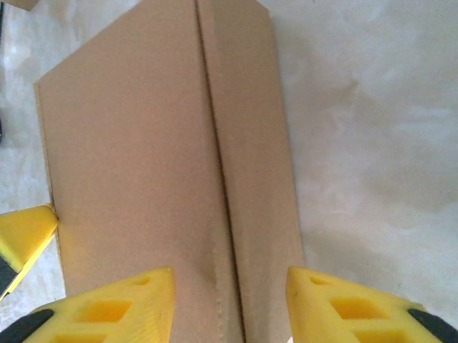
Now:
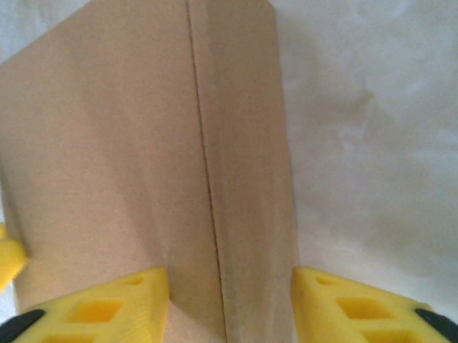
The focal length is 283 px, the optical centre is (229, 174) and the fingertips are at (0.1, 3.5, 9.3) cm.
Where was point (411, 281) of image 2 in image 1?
[399, 233]
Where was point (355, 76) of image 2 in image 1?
[343, 68]
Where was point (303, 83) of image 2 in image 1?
[299, 77]
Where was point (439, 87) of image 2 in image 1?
[409, 72]
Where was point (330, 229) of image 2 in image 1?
[329, 196]
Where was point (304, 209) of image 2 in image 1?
[306, 181]
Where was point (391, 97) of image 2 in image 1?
[373, 83]
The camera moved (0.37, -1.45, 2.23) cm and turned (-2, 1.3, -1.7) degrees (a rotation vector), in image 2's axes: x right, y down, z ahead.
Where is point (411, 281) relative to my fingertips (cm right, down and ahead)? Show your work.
In image 1: (399, 233)
Lens distortion: small
Corrected for the turn = (399, 233) rotated by (2, -1.3, 1.7) degrees = (388, 227)
Disparity in y = 227 − 281 = -54 px
Pixels from centre = 227 − 174 = 53 px
Depth = (focal length × move down − pixels from centre × move ahead) ÷ disparity = (283 × (-1.45) − 53 × 2.23) ÷ (-54) = (-410.35 − 118.19) ÷ (-54) = -528.54 ÷ (-54) = 9.8 cm
Right of the camera ≈ 6.4 cm
Down from the camera ≈ 3.8 cm
Offset = (right, down, depth) − fingertips = (6.4, 3.8, 9.8) − (0.1, 3.5, 9.3) = (6.3, 0.3, 0.5) cm
Between the fingers? no
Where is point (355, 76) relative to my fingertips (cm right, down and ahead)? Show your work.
In image 1: (343, 68)
Lens distortion: small
Corrected for the turn = (343, 68) rotated by (2, -1.3, 1.7) degrees = (340, 61)
Disparity in x = 340 − 355 = -15 px
Pixels from centre = 340 − 229 = 111 px
Depth = (focal length × move right − pixels from centre × move ahead) ÷ disparity = (283 × 0.37 − 111 × 2.23) ÷ (-15) = (104.71 − 247.53) ÷ (-15) = -142.82 ÷ (-15) = 9.5 cm
Right of the camera = (x − centre x) × depth ÷ focal length = (355 − 229) × 9.5 ÷ 283 = 4.2 cm
Down from the camera = (y − centre y) × depth ÷ focal length = (76 − 174) × 9.5 ÷ 283 = -3.3 cm
Offset = (right, down, depth) − fingertips = (4.2, -3.3, 9.5) − (0.1, 3.5, 9.3) = (4.1, -6.8, 0.2) cm
Between the fingers? no
